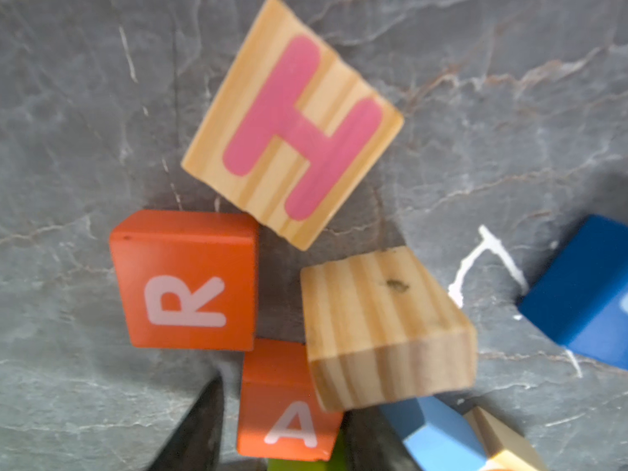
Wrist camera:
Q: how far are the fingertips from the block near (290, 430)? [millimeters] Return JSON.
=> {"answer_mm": 15}
